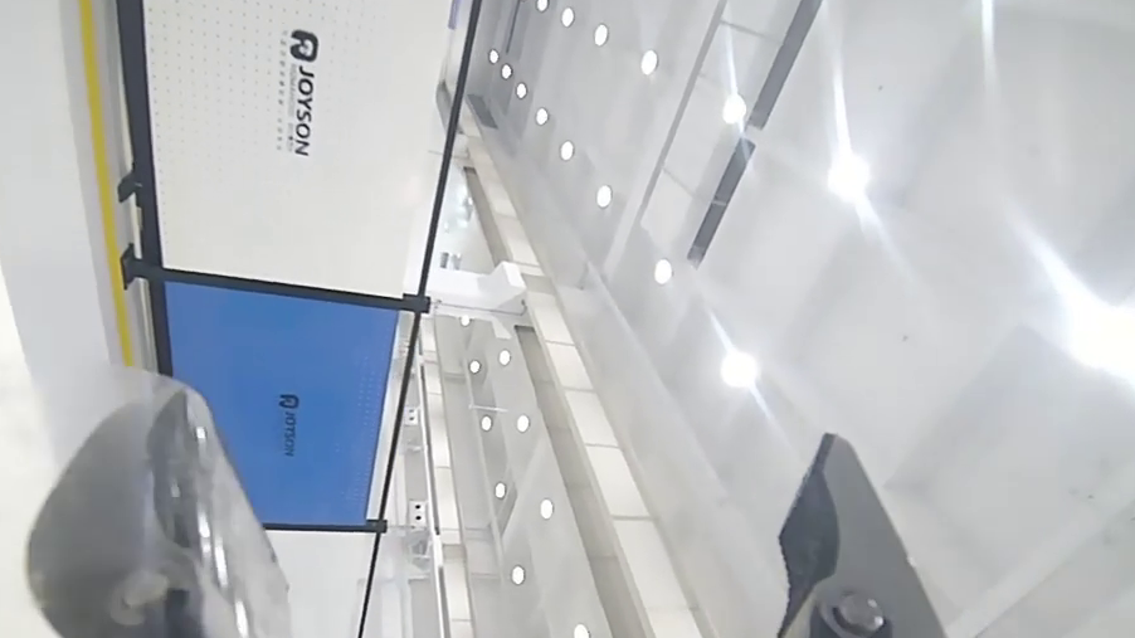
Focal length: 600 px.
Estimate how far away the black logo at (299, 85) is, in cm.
194.1
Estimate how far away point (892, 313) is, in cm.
438.0
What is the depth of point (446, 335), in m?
8.803
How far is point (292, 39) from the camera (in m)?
1.954
